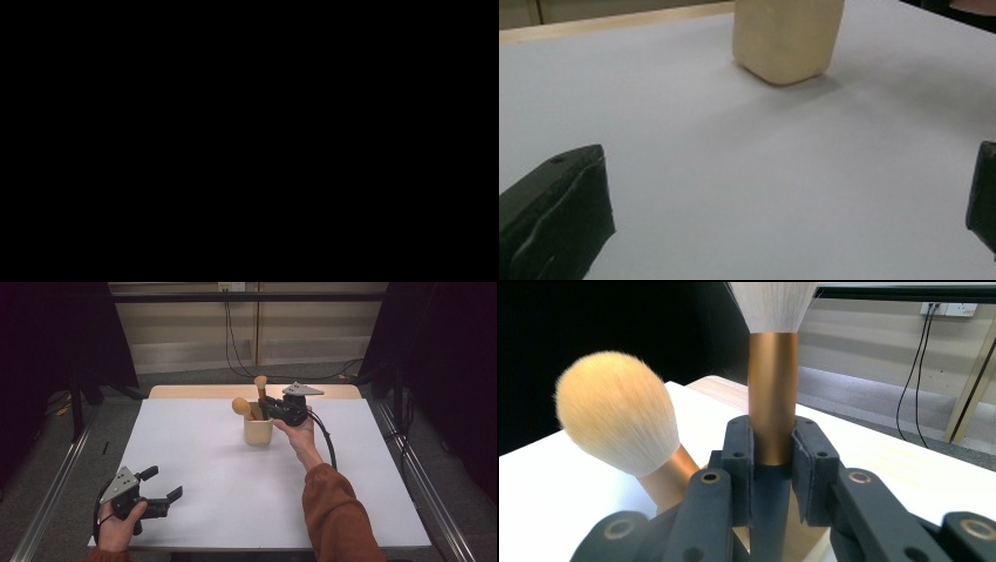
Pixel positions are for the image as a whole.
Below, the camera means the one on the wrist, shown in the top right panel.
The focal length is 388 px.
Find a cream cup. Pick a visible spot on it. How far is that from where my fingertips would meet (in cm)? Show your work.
Where the fingertips would meet: at (783, 159), depth ~ 11.4 cm
Cream cup: at (786, 13), depth ~ 31.9 cm
Forward = object depth - fingertip depth = 31.9 - 11.4 = 20.5 cm
Right of the fingertips ~ 2.0 cm
Down from the fingertips ~ -10.7 cm
Total distance = sqrt(forward**2 + right**2 + down**2) = sqrt(20.5**2 + 2.0**2 + (-10.7)**2) = 23.2 cm
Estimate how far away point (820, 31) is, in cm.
34.7
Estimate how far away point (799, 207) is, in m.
0.239
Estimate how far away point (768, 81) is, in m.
0.360
